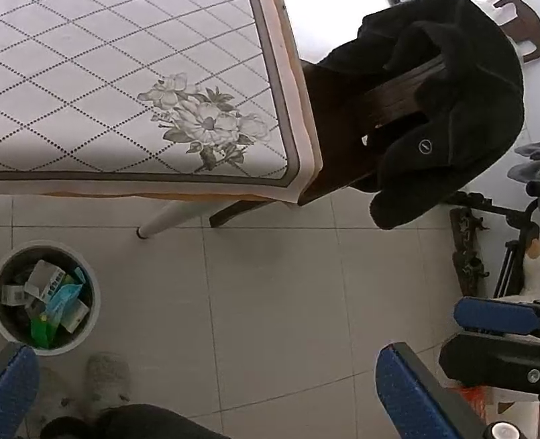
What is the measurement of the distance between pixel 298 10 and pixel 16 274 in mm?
1820

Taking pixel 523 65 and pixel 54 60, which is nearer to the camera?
pixel 54 60

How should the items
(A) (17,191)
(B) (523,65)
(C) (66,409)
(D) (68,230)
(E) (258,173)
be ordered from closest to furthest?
(A) (17,191) → (E) (258,173) → (C) (66,409) → (D) (68,230) → (B) (523,65)

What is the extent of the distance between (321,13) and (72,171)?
2.012m

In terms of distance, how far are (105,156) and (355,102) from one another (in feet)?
3.190

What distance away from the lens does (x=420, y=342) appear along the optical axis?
1.784 metres

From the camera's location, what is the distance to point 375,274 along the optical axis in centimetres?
170.7

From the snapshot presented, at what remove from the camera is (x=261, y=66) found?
0.624 metres

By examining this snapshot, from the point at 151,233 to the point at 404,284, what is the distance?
119.3cm

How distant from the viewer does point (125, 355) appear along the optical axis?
1.056 meters

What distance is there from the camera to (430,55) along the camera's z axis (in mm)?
1023

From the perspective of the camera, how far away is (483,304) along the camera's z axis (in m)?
0.227

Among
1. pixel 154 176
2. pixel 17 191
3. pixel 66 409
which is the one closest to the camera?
pixel 17 191

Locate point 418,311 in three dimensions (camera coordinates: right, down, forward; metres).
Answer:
(0.711, 0.423, 1.826)

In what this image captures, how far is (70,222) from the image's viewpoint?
1062 mm

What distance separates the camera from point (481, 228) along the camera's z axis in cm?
203.6

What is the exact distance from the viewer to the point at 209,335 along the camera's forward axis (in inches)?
47.92

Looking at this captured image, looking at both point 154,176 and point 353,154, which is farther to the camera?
point 353,154

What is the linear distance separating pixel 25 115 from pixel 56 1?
0.619 feet

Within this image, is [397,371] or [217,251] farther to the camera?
[217,251]

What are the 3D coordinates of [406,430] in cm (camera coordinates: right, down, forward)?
(3.5, 5.1, 8.8)

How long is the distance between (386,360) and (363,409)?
1608mm

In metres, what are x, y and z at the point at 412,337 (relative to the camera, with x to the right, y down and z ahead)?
(0.661, 0.528, 1.755)
